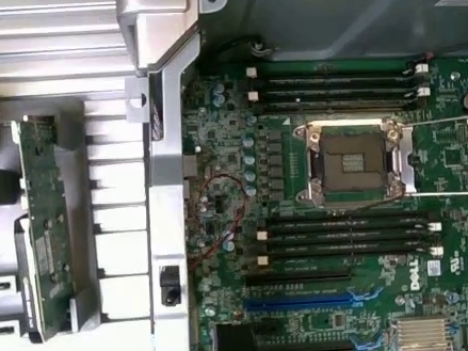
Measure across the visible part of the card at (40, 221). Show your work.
True size ≈ 15.8 cm
Endpoints: (29, 117), (53, 335)
Size in the image = sqrt((53 - 29)^2 + (335 - 117)^2) = 219 px
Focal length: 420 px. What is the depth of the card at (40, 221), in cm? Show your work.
Distance = focal length * true size / size in the image = 420 * 15.8 / 219 = 30.3 cm
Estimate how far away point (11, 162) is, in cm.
36.4
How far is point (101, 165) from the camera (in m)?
0.38
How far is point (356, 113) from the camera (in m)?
0.37
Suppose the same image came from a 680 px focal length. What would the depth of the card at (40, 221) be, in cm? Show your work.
Distance = focal length * true size / size in the image = 680 * 15.8 / 219 = 49.1 cm
